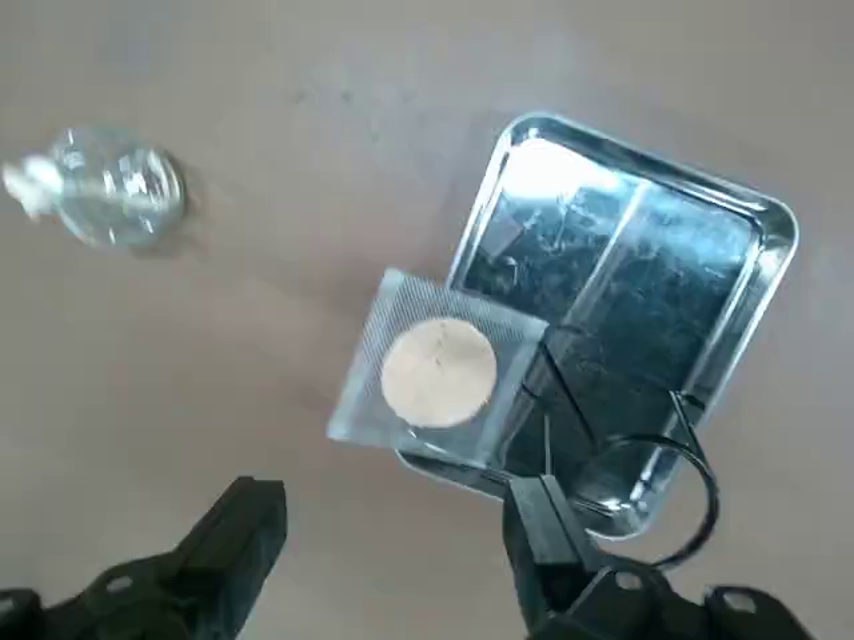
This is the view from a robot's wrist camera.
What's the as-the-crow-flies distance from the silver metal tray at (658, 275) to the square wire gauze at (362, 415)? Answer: Somewhere around 22.8 cm.
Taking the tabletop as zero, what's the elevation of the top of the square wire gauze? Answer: It reaches 3.8 cm.
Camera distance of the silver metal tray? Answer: It's about 35.7 cm away.
